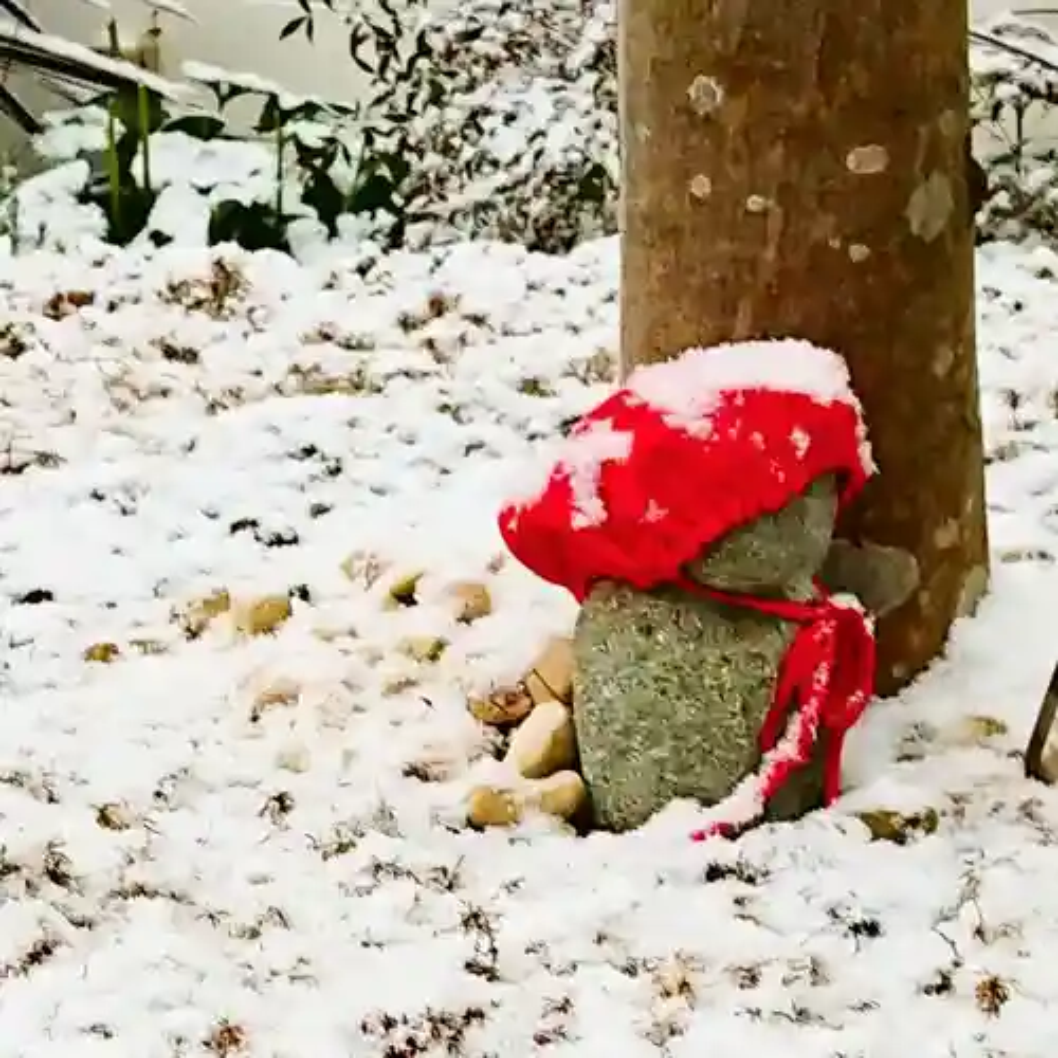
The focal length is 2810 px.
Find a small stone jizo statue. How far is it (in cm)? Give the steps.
Pixel: (716, 582)
Edges: (703, 836), (724, 345)
Span in pixels = sqrt((724 - 703)^2 + (836 - 345)^2) = 491 px
Physical span: about 31.9 cm
Depth = focal length * physical span / span in pixels = 2810 * 31.9 / 491 = 182.6 cm
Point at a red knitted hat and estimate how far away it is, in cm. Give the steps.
Pixel: (690, 462)
Edges: (513, 551), (847, 381)
Span in pixels = sqrt((847 - 513)^2 + (551 - 381)^2) = 375 px
Physical span: about 24.1 cm
Depth = focal length * physical span / span in pixels = 2810 * 24.1 / 375 = 180.6 cm
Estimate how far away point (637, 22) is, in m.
1.93
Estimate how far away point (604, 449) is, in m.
1.81
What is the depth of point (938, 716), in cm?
197.7
